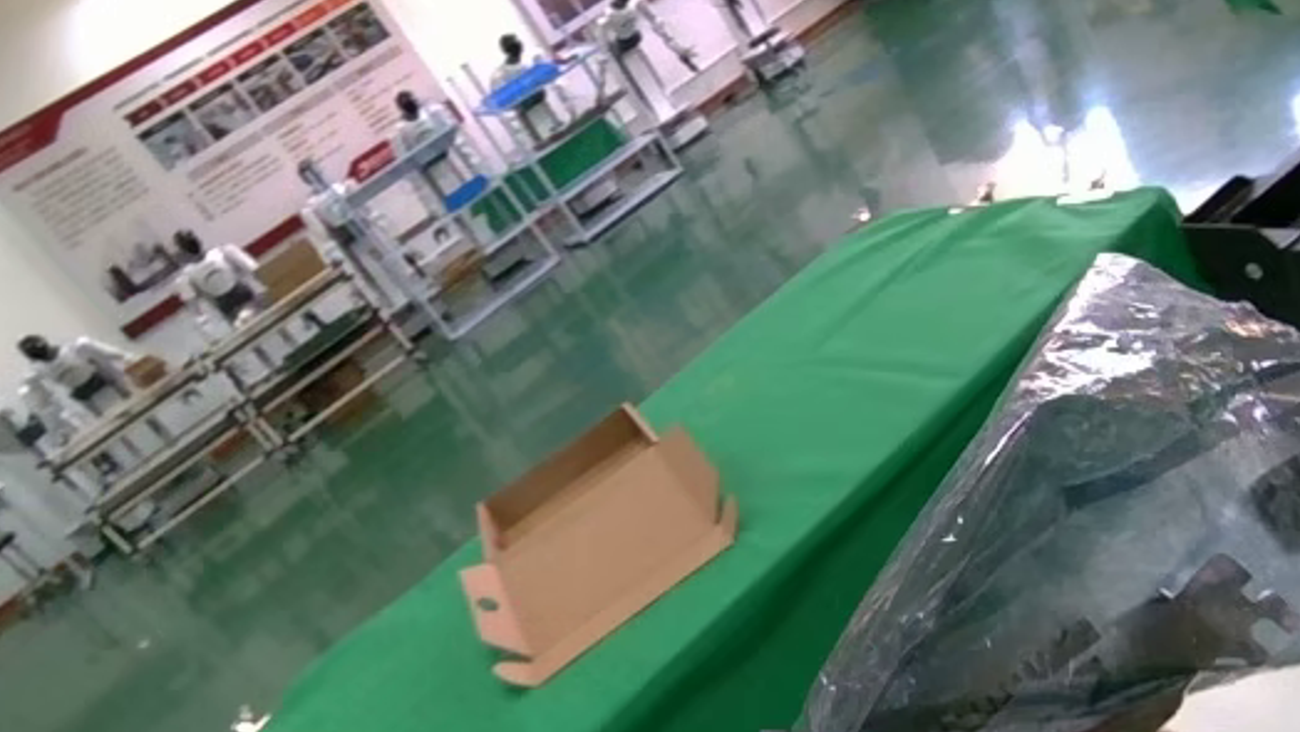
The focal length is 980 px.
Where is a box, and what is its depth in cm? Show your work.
Pixel: (623, 512)
Edge pixels: (475, 619), (702, 454)
Size in the image = sqrt((702 - 475)^2 + (619 - 454)^2) = 281 px
Real size ≈ 29.5 cm
Depth = focal length * real size / size in the image = 980 * 29.5 / 281 = 102.9 cm
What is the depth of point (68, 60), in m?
6.79
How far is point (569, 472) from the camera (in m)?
1.29
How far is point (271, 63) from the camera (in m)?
7.36
